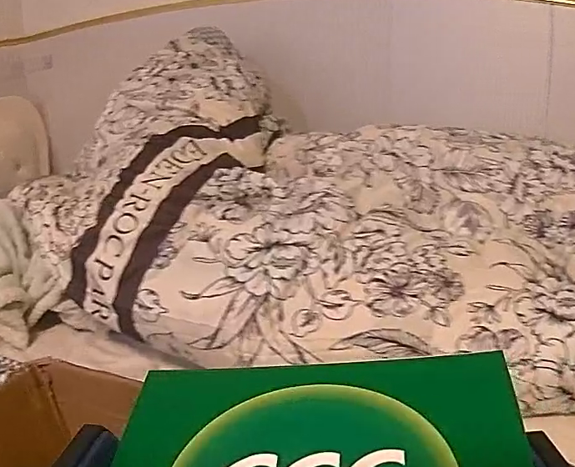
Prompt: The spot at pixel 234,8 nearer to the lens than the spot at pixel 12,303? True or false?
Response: false

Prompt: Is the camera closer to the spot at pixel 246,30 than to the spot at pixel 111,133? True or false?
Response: false

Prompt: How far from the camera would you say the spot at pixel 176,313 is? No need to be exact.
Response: 0.63 m

